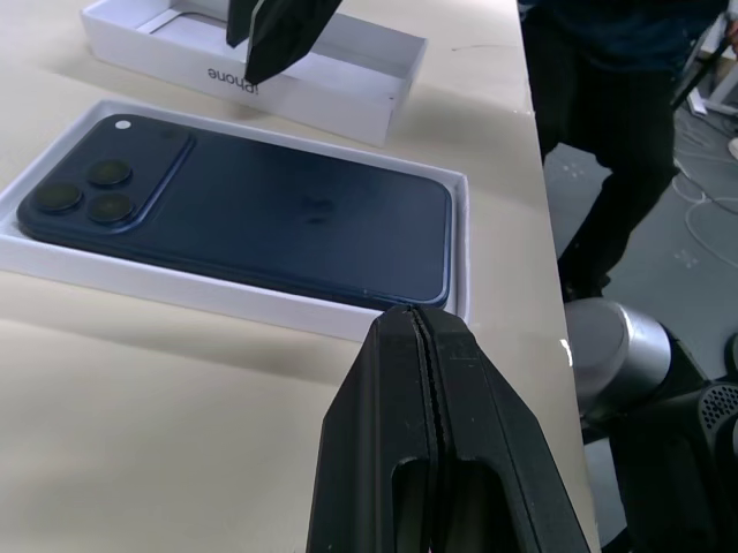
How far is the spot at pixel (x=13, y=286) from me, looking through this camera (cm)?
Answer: 16.3 centimetres
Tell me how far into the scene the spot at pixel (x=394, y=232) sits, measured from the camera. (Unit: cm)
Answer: 18.3 centimetres
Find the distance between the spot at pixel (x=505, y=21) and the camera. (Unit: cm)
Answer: 42.0 centimetres
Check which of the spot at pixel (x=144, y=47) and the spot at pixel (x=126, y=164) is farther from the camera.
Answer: The spot at pixel (x=144, y=47)
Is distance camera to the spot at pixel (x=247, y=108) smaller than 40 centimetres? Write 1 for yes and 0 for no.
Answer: 1
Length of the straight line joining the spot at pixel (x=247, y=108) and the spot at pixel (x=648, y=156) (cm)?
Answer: 96.8 centimetres
